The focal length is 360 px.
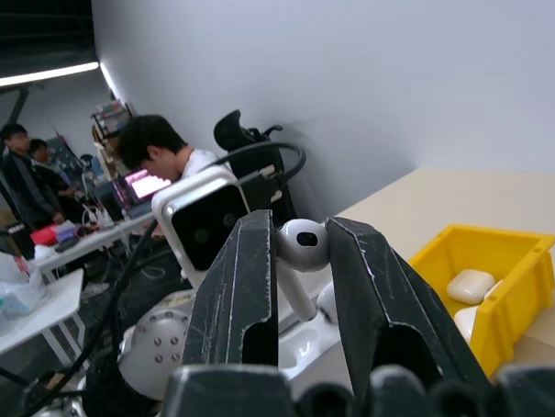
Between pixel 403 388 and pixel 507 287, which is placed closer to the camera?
pixel 403 388

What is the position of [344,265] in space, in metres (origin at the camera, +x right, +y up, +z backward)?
(0.015, -0.013, -0.083)

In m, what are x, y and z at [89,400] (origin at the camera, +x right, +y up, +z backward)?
(-0.133, -0.136, -0.254)

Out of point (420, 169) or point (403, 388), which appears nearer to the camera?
point (403, 388)

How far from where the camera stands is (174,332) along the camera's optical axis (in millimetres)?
257

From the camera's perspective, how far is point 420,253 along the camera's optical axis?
0.408m

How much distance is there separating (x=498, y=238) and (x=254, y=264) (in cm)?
40.9

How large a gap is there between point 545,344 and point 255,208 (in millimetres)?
297

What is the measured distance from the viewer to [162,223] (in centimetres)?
19.6

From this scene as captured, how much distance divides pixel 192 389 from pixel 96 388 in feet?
0.850

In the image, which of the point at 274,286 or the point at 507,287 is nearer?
the point at 274,286

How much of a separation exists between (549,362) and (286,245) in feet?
1.078

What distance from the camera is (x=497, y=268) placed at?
0.401m

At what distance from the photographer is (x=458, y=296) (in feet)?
1.301

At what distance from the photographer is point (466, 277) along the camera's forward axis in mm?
408

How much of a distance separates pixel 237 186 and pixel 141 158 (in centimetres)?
104.9

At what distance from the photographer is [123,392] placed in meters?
0.255

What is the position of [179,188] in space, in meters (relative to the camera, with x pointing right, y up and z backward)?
(-0.054, 0.011, -0.199)

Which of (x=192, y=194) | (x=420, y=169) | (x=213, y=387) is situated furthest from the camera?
(x=420, y=169)

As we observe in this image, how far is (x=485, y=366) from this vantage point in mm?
295

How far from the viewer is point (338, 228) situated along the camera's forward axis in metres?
0.092

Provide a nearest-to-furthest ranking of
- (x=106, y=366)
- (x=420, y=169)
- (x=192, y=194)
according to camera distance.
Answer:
(x=192, y=194), (x=106, y=366), (x=420, y=169)
